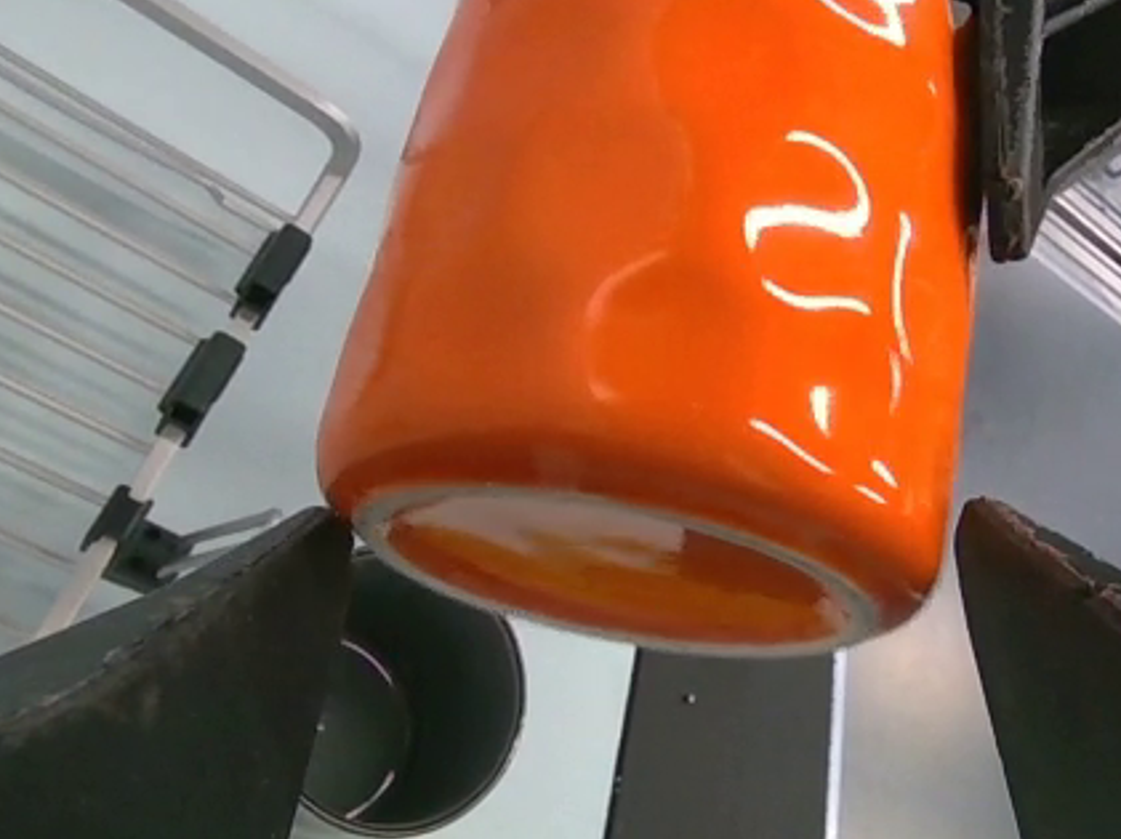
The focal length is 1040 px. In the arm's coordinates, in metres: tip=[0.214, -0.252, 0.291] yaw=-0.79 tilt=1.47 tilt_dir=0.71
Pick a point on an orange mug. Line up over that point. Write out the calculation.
Orange mug: pixel (645, 398)
Going straight down, the gripper lands at: (651, 528)
Gap right in the picture: about -0.027 m
Gap up in the picture: about -0.009 m, ignoring height (the point only appears above the landing spot because of the viewpoint)
Picture right, in the arm's axes = (cos(yaw), sin(yaw)) = (cos(-0.79), sin(-0.79)) = (0.704, -0.710)
Picture up, in the arm's axes = (-sin(yaw), cos(yaw)) = (0.710, 0.704)
Move = gap right * picture right + gap up * picture up = -0.027 * (0.704, -0.710) + (-0.009) * (0.710, 0.704) = (-0.025, 0.013) m
Goal = tip + move = (0.214, -0.252) + (-0.025, 0.013) = (0.189, -0.239) m
Length of the move = sqrt((-0.025)^2 + 0.013^2) = 0.028 m
Lined up to begin with (within 0.02 m)? 0.028 >= 0.02, so no
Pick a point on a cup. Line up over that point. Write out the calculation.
Cup: pixel (422, 717)
Going straight down, the gripper lands at: (651, 528)
Gap right in the picture: about 0.072 m, ignoring height (the point only appears left of the landing spot because of the viewpoint)
Gap up in the picture: about 0.044 m, ignoring height (the point only appears below the landing spot because of the viewpoint)
Picture right, in the arm's axes = (cos(yaw), sin(yaw)) = (cos(-0.79), sin(-0.79)) = (0.704, -0.710)
Picture up, in the arm's axes = (-sin(yaw), cos(yaw)) = (0.710, 0.704)
Move = gap right * picture right + gap up * picture up = 0.072 * (0.704, -0.710) + 0.044 * (0.710, 0.704) = (0.082, -0.020) m
Goal = tip + move = (0.214, -0.252) + (0.082, -0.020) = (0.296, -0.272) m
Length of the move = sqrt(0.082^2 + (-0.020)^2) = 0.084 m
Lined up to begin with (within 0.02 m)? 0.084 >= 0.02, so no
